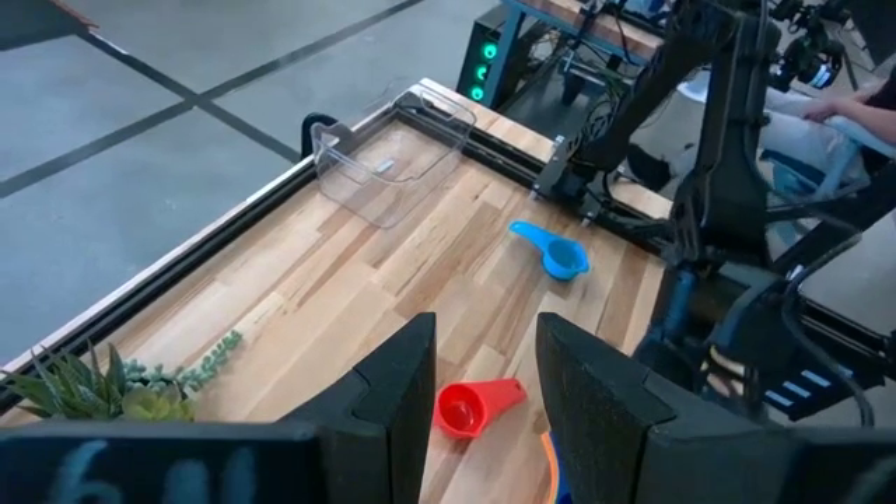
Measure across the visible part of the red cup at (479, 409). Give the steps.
True span ~ 5.5 cm
Edges: (477, 383), (482, 431)
Span in pixels = sqrt((482 - 477)**2 + (431 - 383)**2) = 48 px
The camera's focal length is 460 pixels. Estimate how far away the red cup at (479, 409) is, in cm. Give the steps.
Distance = focal length * true span / span in pixels = 460 * 5.5 / 48 = 52.7 cm
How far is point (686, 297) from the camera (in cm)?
40.8
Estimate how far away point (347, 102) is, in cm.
236.9
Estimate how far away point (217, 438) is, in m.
0.035
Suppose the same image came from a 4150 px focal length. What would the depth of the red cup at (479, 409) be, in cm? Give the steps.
Distance = focal length * true span / span in pixels = 4150 * 5.5 / 48 = 475.5 cm
